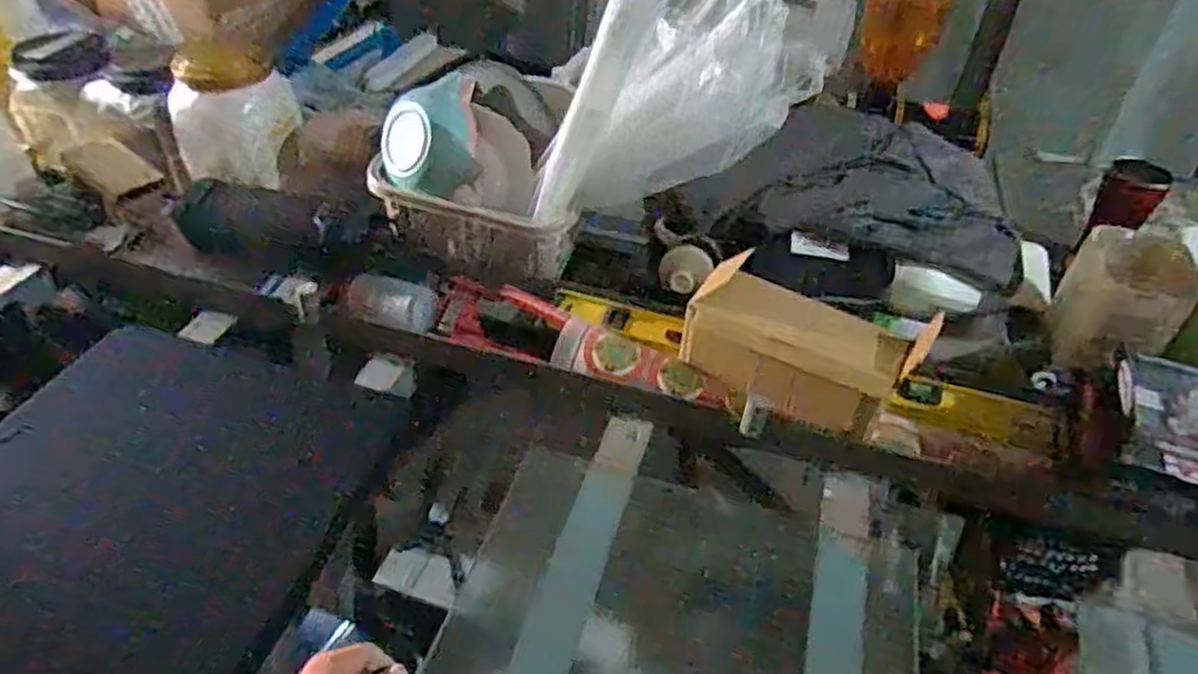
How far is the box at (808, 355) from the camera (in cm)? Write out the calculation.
Opposite edges: (689, 300), (899, 381)
Real span ≈ 24.3 cm
Span in the image = √((899 - 689)² + (381 - 300)²) = 225 px
Focal length ≈ 760 px
Distance = focal length × real span / span in the image = 760 × 24.3 / 225 = 82.1 cm
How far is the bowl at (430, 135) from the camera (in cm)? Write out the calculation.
Opposite edges: (449, 72), (449, 198)
Real span ≈ 15.5 cm
Span in the image = 198 - 72 = 126 px
Distance = focal length × real span / span in the image = 760 × 15.5 / 126 = 93.5 cm
